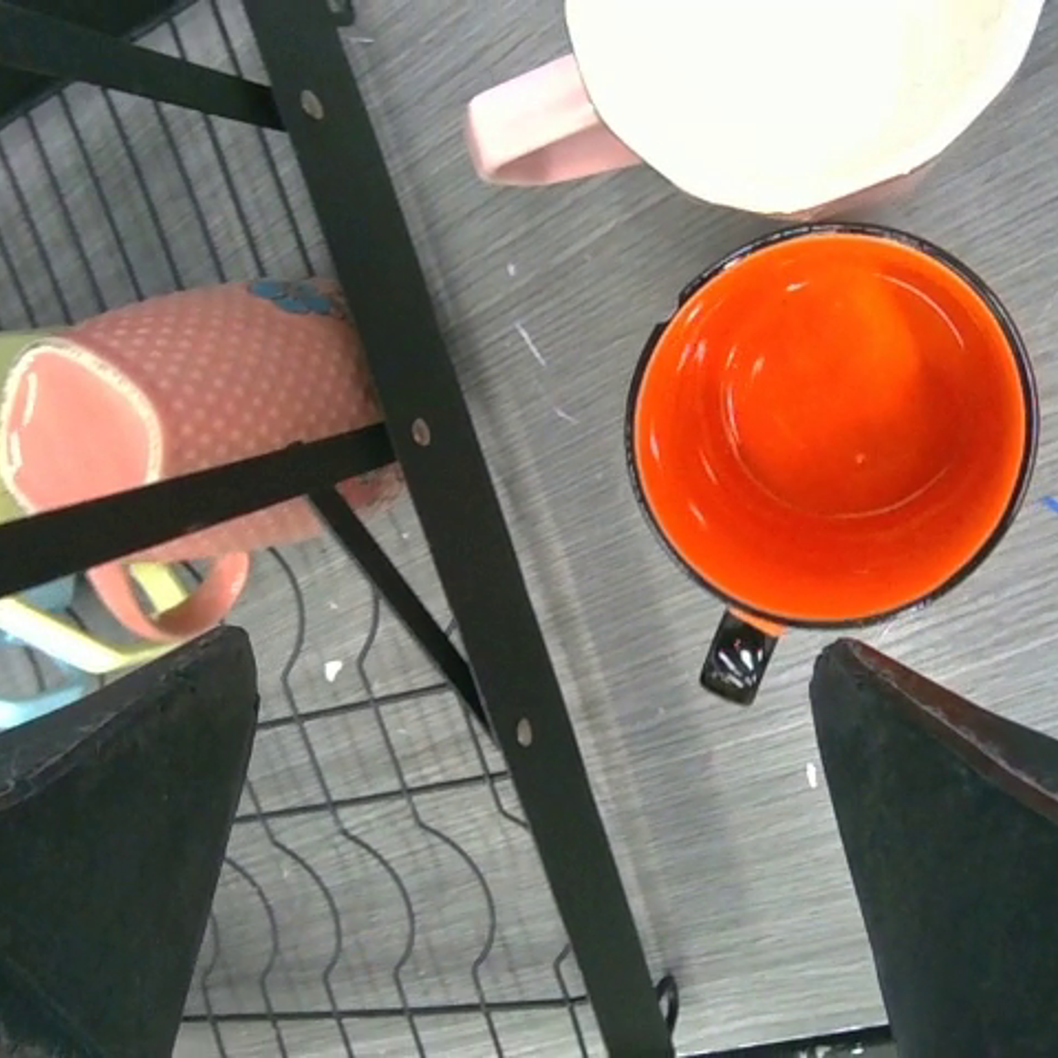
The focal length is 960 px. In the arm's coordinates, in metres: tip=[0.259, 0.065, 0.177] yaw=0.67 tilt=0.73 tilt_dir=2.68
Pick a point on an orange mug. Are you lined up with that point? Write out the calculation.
Orange mug: pixel (832, 406)
Where the gripper would land, going straight down: (662, 543)
Offset right in the image ≈ 0.030 m
Offset up in the image ≈ 0.026 m
Image right, in the arm's axes = (cos(yaw), sin(yaw)) = (cos(0.67), sin(0.67)) = (0.784, 0.621)
Image up, in the arm's axes = (-sin(yaw), cos(yaw)) = (-0.621, 0.784)
Move = offset right × image right + offset up × image up = 0.030 × (0.784, 0.621) + 0.026 × (-0.621, 0.784) = (0.007, 0.039) m
Goal = tip + move = (0.259, 0.065) + (0.007, 0.039) = (0.266, 0.104) m
Length of the move = √(0.007² + 0.039²) = 0.040 m
Lined up (within 0.02 m)? 0.040 ≥ 0.02, so no
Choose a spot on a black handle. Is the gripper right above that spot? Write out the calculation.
Black handle: pixel (739, 651)
Where the gripper would land, going straight down: (662, 543)
Offset right in the image ≈ 0.017 m
Offset up in the image ≈ -0.029 m
Image right, in the arm's axes = (cos(yaw), sin(yaw)) = (cos(0.67), sin(0.67)) = (0.784, 0.621)
Image up, in the arm's axes = (-sin(yaw), cos(yaw)) = (-0.621, 0.784)
Move = offset right × image right + offset up × image up = 0.017 × (0.784, 0.621) + (-0.029) × (-0.621, 0.784) = (0.031, -0.012) m
Goal = tip + move = (0.259, 0.065) + (0.031, -0.012) = (0.290, 0.053) m
Length of the move = √(0.031² + (-0.012)²) = 0.033 m
Lined up (within 0.02 m)? 0.033 ≥ 0.02, so no
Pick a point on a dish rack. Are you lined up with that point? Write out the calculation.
Dish rack: pixel (84, 164)
Where the gripper would land, going straight down: (662, 543)
Offset right in the image ≈ -0.237 m
Offset up in the image ≈ 0.108 m
Image right, in the arm's axes = (cos(yaw), sin(yaw)) = (cos(0.67), sin(0.67)) = (0.784, 0.621)
Image up, in the arm's axes = (-sin(yaw), cos(yaw)) = (-0.621, 0.784)
Move = offset right × image right + offset up × image up = -0.237 × (0.784, 0.621) + 0.108 × (-0.621, 0.784) = (-0.253, -0.063) m
Goal = tip + move = (0.259, 0.065) + (-0.253, -0.063) = (0.006, 0.002) m
Length of the move = √((-0.253)² + (-0.063)²) = 0.261 m
Lined up (within 0.02 m)? 0.261 ≥ 0.02, so no
